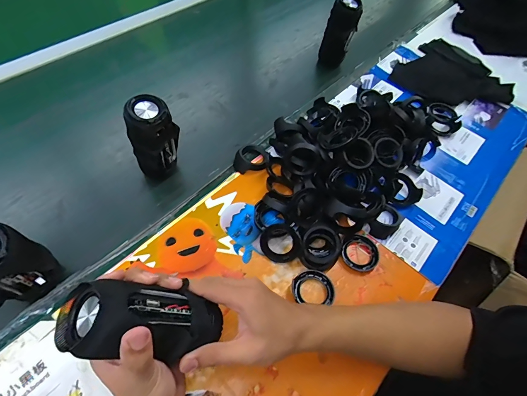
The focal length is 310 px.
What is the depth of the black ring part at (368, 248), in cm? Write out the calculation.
Edge pixels: (360, 234), (360, 272)
Real span ≈ 6.0 cm
Apparent span = 272 − 234 = 38 px
Depth = focal length × real span / apparent span = 310 × 6.0 / 38 = 48.9 cm
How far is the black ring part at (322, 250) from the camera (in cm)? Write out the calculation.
Edge pixels: (320, 224), (320, 271)
Real span ≈ 7.3 cm
Apparent span = 271 − 224 = 47 px
Depth = focal length × real span / apparent span = 310 × 7.3 / 47 = 48.1 cm
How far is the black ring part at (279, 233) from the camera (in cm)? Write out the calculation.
Edge pixels: (259, 243), (301, 243)
Real span ≈ 6.3 cm
Apparent span = 301 − 259 = 42 px
Depth = focal length × real span / apparent span = 310 × 6.3 / 42 = 46.5 cm
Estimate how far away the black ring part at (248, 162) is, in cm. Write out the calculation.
Edge pixels: (233, 159), (269, 158)
Real span ≈ 6.6 cm
Apparent span = √((269 − 233)² + (159 − 158)²) = 36 px
Depth = focal length × real span / apparent span = 310 × 6.6 / 36 = 56.8 cm
